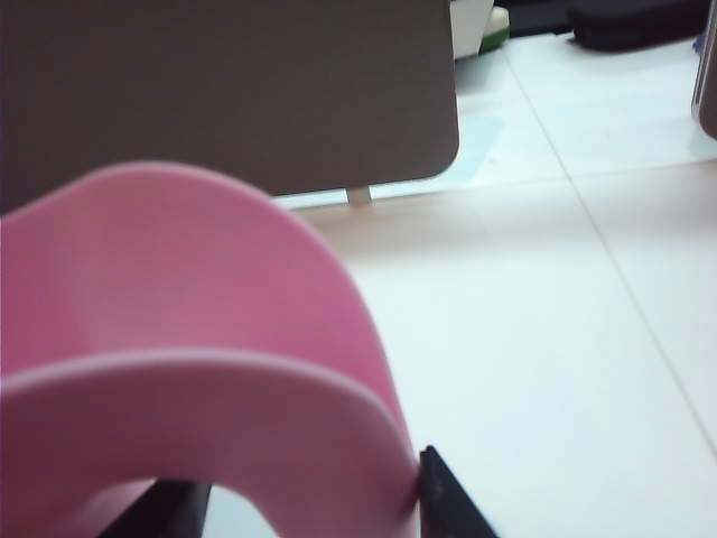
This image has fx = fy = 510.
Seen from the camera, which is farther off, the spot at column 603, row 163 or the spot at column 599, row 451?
spot at column 603, row 163
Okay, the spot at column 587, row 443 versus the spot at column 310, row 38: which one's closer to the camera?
spot at column 587, row 443
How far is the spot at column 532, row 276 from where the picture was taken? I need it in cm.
37.6
